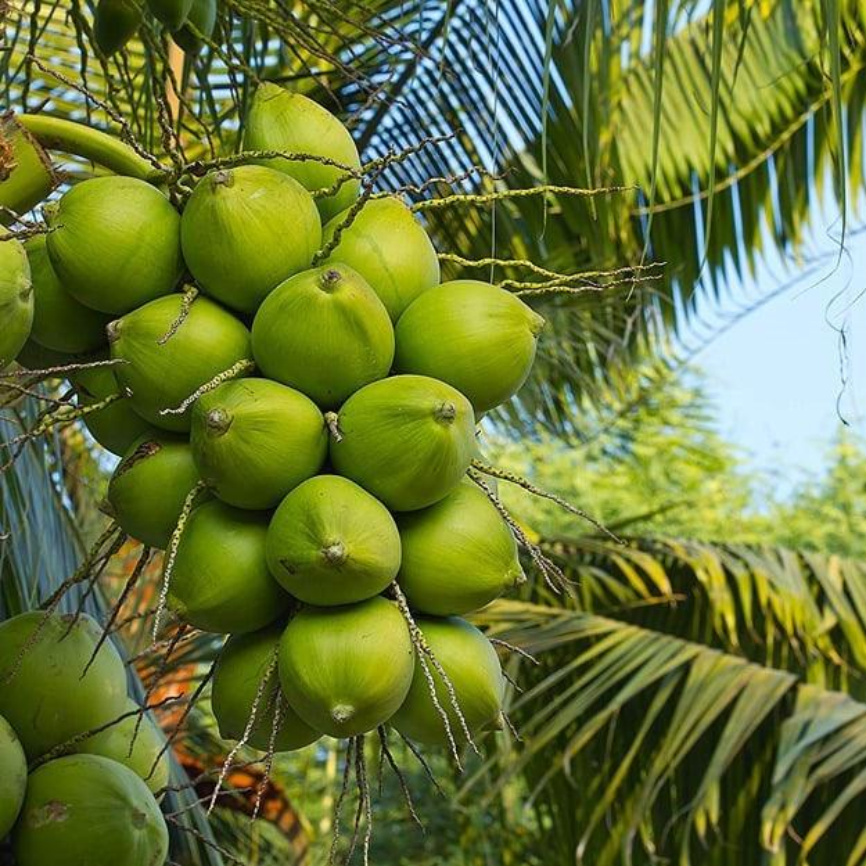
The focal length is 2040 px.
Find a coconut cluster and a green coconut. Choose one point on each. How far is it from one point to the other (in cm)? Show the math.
Coconut cluster: at (297, 428), depth ≈ 235.1 cm
Green coconut: at (248, 233), depth ≈ 245.4 cm
Difference in the image plane ≈ 24.4 cm
Depth difference = 245.4 − 235.1 = 10.3 cm
Total distance = √(difference in the image plane² + depth difference²) = √(24.4² + 10.3²) = 26.5 cm
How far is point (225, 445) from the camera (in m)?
2.312
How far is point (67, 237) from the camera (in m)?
2.484
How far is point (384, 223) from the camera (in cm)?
253.9
